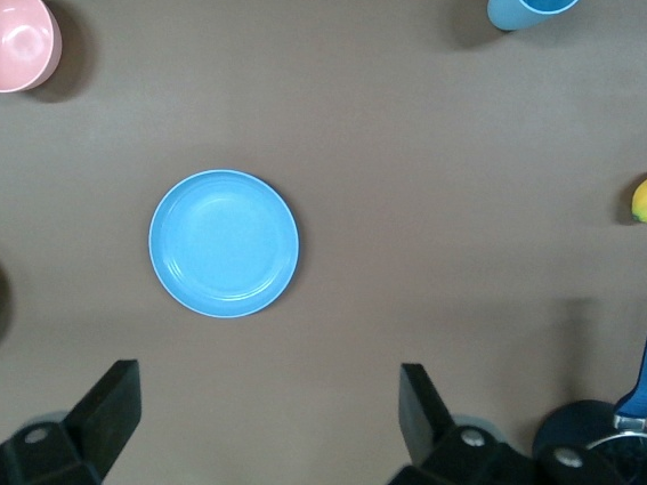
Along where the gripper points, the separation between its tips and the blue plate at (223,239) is 0.44m.
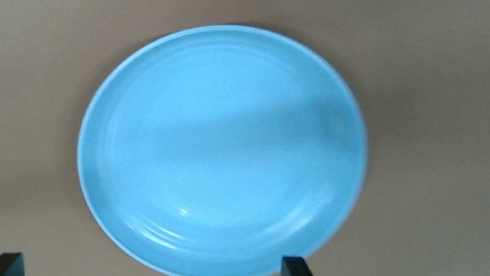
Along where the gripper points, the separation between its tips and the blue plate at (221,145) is 0.16m.
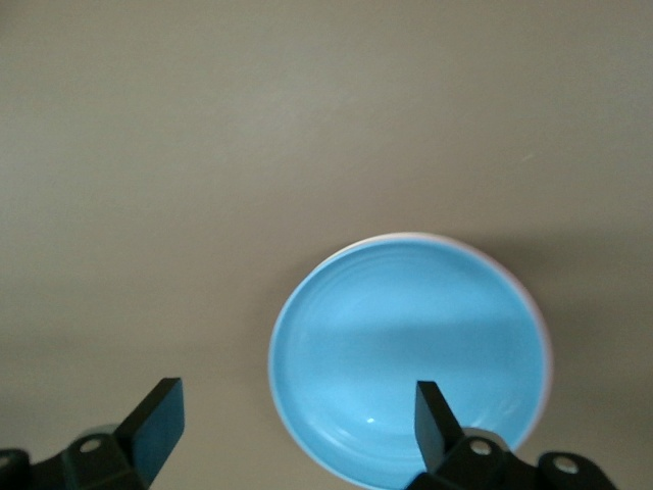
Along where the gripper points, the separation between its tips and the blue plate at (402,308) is 0.15m.
